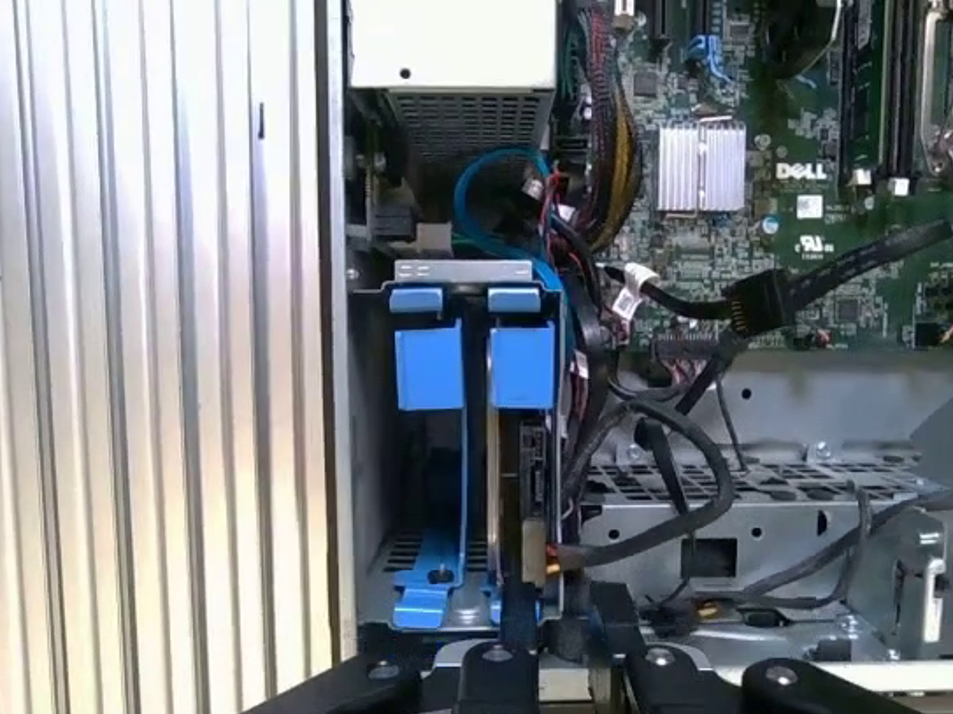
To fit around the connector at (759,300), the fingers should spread 1.5 centimetres.
